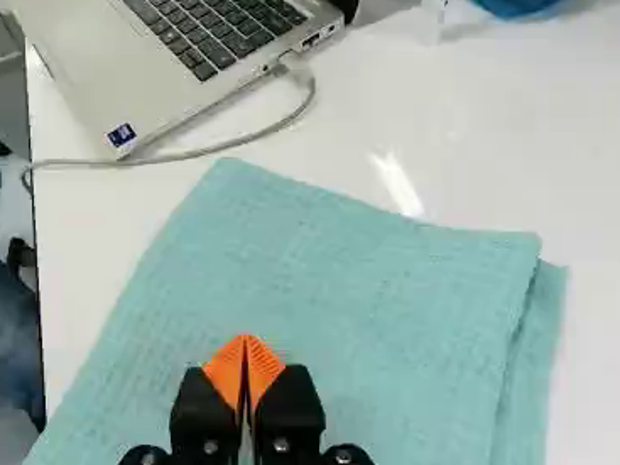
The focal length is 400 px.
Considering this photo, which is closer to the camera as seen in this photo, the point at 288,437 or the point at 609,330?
the point at 288,437

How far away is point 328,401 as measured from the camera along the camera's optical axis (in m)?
0.19

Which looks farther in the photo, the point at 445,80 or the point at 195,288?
the point at 445,80

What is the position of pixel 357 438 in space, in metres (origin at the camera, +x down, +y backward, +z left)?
(0.095, -0.182, -0.022)

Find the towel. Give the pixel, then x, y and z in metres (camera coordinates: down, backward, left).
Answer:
(377, 320), at (0.046, -0.212, -0.034)

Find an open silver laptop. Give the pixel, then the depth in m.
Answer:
[176,4], 0.382 m

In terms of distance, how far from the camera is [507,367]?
205mm

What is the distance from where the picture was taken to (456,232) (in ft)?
0.78

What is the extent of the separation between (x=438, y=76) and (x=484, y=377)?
219mm

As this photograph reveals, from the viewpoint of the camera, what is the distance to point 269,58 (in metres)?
0.33

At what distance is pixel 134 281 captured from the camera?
0.764 feet

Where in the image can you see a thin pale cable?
(242,137)

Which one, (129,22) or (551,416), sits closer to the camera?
(551,416)

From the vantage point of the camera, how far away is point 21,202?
1263mm

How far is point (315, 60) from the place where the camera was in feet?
1.13

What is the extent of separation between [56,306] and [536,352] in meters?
0.27

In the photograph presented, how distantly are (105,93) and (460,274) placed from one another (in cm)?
29.6

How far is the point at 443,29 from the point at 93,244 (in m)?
0.31

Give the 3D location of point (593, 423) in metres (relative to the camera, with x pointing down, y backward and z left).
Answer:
(0.087, -0.193, -0.126)

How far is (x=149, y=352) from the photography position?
20.6 centimetres
